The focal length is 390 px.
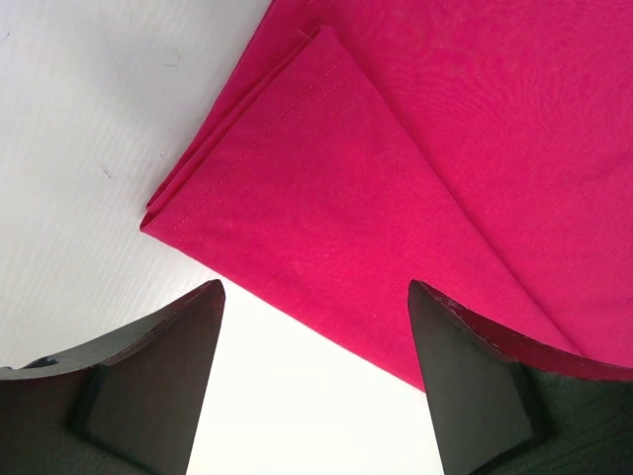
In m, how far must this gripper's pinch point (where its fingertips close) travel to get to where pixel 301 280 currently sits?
0.074

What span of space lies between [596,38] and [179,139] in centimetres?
20.0

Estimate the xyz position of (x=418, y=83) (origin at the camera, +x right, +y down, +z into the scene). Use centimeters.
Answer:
(4.7, -7.5, 18.1)

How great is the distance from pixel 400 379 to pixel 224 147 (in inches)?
7.54

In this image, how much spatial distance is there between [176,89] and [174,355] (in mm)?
125

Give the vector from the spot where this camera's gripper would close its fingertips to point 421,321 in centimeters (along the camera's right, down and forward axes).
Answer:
(3.6, 0.9, -1.8)

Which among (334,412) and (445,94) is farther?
(334,412)

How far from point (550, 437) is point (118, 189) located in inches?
7.80

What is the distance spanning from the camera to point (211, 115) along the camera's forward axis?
0.578 ft

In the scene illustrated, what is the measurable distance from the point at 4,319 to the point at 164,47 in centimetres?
18.0

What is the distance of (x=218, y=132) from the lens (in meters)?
0.180

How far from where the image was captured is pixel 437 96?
0.606 ft

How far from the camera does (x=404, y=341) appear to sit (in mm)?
253

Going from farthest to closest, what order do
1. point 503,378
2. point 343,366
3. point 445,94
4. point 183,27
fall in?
point 343,366 > point 445,94 > point 183,27 > point 503,378

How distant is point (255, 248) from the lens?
210mm

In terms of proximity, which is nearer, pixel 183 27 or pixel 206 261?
pixel 183 27

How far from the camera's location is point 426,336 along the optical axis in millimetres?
125

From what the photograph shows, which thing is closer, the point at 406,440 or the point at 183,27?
the point at 183,27

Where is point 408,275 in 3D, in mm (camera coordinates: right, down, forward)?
(53, 19, 228)

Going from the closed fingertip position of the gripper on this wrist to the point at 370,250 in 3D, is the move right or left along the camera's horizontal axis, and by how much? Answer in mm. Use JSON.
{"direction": "right", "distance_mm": 30}

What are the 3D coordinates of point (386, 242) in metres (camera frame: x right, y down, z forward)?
(0.037, -0.001, 0.217)

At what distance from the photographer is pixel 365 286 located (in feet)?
0.752

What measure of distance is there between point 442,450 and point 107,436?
3.48 inches

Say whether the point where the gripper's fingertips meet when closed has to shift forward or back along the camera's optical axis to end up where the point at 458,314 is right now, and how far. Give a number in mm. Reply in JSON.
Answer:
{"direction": "back", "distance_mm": 44}

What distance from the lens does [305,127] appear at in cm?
18.4

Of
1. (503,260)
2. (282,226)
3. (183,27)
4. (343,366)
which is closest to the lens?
(183,27)

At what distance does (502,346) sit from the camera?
8.4cm
